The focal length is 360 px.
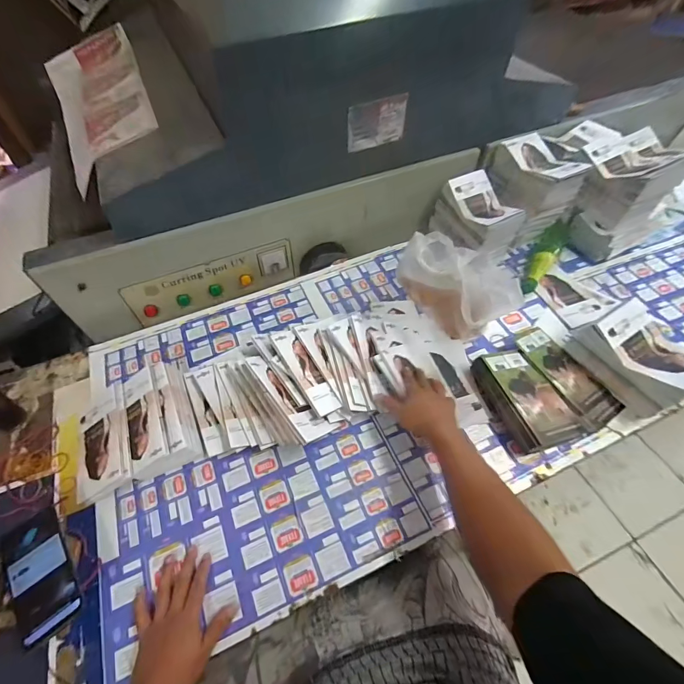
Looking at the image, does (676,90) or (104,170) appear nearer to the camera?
(104,170)

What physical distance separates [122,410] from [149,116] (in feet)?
1.996

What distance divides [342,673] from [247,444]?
1.058ft

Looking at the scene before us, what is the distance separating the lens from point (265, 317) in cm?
78.3

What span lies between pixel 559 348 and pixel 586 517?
2.722ft

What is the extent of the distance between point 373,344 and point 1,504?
0.694 metres

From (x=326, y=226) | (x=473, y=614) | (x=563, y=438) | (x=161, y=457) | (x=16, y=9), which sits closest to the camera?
(x=473, y=614)

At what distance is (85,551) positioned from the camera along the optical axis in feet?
1.711

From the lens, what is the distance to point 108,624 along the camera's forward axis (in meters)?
0.474

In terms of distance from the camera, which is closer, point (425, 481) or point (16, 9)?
point (425, 481)

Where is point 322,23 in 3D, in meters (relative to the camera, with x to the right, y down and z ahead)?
(-0.041, -0.621, 0.695)

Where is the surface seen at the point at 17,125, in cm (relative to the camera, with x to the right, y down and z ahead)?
(-123.3, -81.8, 129.2)

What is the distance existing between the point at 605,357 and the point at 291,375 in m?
0.563

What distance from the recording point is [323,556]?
0.529m

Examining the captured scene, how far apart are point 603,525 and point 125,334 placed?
1.530 metres

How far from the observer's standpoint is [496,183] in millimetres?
920

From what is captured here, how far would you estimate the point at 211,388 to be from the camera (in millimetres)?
649

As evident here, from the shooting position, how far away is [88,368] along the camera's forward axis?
0.712 meters

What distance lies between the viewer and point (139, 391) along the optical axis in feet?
2.055

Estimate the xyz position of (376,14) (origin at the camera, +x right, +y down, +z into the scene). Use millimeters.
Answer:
(64, -640, 703)

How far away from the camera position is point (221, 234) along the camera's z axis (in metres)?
0.768

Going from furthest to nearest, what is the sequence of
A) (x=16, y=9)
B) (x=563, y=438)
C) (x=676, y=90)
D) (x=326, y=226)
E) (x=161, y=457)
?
(x=16, y=9) > (x=676, y=90) > (x=326, y=226) > (x=563, y=438) > (x=161, y=457)

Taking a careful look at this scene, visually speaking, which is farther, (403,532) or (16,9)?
(16,9)
